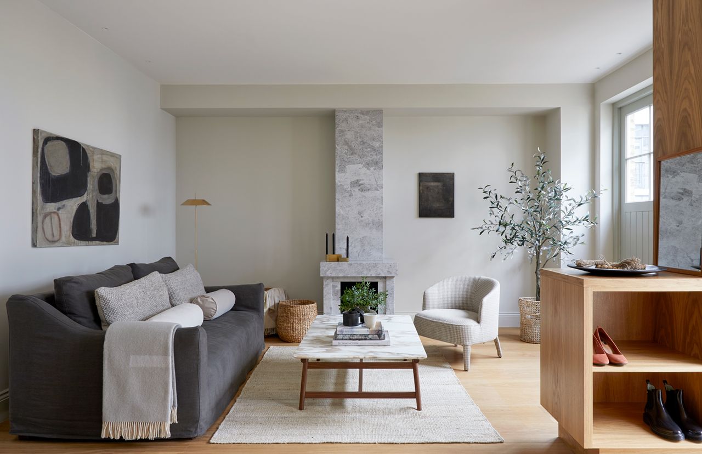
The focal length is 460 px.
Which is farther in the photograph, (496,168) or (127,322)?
(496,168)

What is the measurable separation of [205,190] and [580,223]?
426cm

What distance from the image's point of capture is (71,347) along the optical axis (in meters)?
2.47

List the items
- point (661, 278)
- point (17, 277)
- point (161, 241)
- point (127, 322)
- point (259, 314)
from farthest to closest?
1. point (161, 241)
2. point (259, 314)
3. point (17, 277)
4. point (127, 322)
5. point (661, 278)

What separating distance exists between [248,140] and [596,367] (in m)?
4.50

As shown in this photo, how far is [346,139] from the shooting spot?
5254 millimetres

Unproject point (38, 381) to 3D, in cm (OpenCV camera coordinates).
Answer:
(-168, 83, 247)

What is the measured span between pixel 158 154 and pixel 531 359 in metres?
4.33

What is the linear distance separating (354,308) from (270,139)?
2944 millimetres

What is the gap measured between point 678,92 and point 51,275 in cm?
402

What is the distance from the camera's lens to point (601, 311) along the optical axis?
8.36ft

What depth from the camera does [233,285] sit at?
13.6 ft

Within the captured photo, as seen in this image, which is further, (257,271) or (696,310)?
(257,271)

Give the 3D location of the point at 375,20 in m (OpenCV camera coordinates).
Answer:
(0.19, -1.56, 3.48)

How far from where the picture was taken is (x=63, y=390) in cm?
246

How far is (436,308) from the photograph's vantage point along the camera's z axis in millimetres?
4410

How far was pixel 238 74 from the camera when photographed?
4.77 m

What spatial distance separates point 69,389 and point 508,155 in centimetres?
490

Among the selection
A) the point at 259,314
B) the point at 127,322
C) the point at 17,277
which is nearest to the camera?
the point at 127,322

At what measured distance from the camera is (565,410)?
92.4 inches

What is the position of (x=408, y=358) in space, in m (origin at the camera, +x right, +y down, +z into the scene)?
(0.35, 0.79, 2.77)

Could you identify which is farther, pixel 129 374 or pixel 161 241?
pixel 161 241

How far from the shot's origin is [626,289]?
2080 mm
